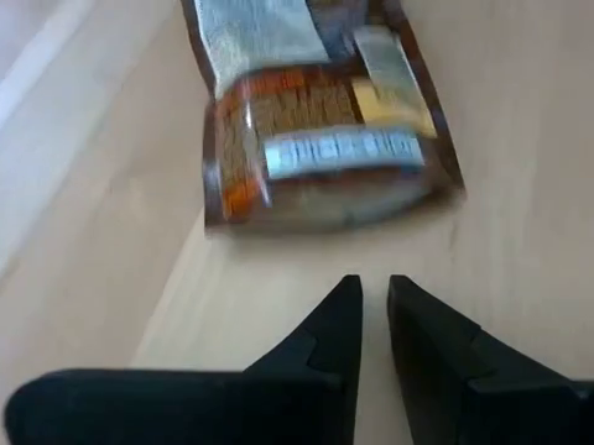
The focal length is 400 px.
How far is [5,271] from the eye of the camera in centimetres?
11.8

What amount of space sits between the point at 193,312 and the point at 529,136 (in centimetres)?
11.0

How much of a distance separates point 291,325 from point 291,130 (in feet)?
0.162

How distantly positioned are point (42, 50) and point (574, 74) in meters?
0.182

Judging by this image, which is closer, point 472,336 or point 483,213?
point 472,336

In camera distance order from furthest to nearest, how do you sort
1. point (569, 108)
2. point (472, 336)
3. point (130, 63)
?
1. point (130, 63)
2. point (569, 108)
3. point (472, 336)

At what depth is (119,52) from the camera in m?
0.144

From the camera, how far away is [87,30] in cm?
15.0

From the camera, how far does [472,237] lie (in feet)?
0.354

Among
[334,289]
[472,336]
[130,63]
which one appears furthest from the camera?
[130,63]

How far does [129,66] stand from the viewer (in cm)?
14.2

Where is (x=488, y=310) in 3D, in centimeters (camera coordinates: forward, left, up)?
(10.1, -5.0, -2.3)

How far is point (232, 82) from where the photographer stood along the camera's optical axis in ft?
0.355

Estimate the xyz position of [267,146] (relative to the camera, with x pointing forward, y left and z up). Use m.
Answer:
(0.098, 0.007, 0.018)

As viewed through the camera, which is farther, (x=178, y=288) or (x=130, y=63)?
(x=130, y=63)

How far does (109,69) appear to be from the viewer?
0.142m

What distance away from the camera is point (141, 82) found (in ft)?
0.454

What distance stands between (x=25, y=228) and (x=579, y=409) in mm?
138

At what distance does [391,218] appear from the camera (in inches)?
4.31

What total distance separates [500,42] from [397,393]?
0.382 feet

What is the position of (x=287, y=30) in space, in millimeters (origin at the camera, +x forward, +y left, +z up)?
(112, 2, 54)

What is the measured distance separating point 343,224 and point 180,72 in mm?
79
